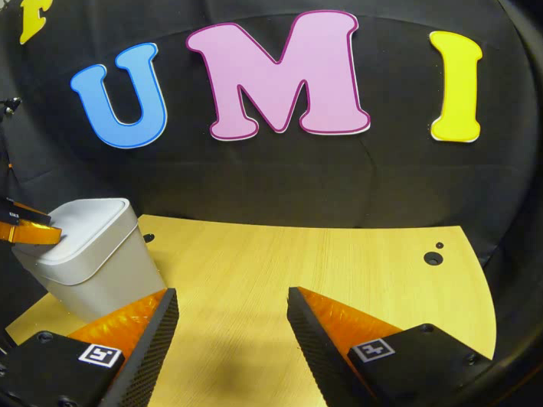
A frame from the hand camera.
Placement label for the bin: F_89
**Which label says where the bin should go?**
The bin's placement label is F_89.

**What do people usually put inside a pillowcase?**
A pillow

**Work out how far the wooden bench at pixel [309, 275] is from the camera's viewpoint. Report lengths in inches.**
23.3 inches

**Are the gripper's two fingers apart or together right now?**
The gripper is open, with its fingers apart.

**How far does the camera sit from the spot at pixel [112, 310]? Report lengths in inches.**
13.1 inches

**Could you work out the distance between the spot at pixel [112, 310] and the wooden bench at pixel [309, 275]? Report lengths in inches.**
17.8 inches

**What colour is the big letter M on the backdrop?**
The letter M is pink.

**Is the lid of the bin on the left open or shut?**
It's shut

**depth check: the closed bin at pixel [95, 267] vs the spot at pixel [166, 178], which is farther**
the spot at pixel [166, 178]

